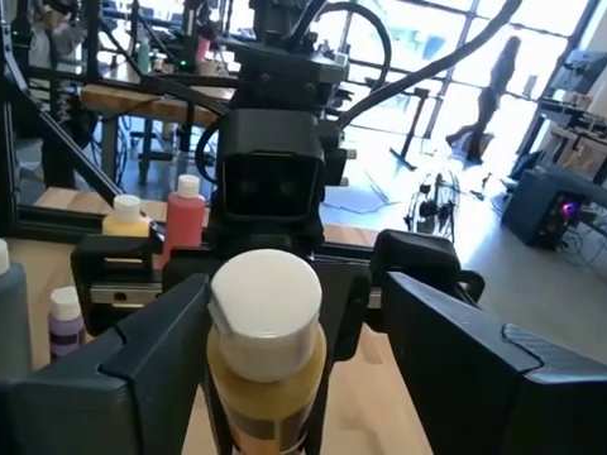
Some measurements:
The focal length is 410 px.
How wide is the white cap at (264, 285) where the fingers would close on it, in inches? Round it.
1 in

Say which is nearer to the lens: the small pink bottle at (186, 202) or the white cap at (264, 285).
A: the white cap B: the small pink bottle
A: the white cap

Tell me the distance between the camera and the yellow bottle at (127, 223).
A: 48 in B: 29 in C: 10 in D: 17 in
D: 17 in

